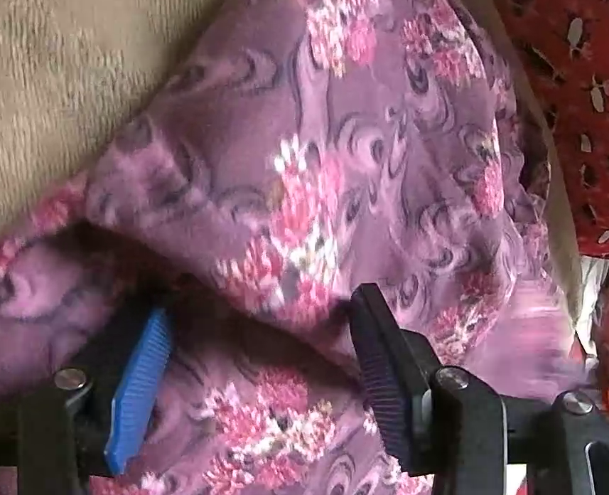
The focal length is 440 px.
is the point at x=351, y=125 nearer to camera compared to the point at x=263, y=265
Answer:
no
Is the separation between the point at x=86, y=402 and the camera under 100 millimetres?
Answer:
yes
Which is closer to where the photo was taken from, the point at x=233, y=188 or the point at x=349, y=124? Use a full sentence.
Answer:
Of the point at x=233, y=188 and the point at x=349, y=124, the camera is closer to the point at x=233, y=188.
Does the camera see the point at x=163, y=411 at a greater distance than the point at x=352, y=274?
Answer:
no
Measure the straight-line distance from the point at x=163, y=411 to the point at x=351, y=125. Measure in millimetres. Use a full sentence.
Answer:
The distance of the point at x=163, y=411 from the point at x=351, y=125 is about 101 millimetres.
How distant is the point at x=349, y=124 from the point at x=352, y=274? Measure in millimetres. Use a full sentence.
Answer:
A string stretched from the point at x=352, y=274 to the point at x=349, y=124 would measure 46 millimetres.
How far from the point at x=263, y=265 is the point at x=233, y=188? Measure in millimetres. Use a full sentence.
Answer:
As the crow flies, the point at x=233, y=188 to the point at x=263, y=265 is 19 millimetres.
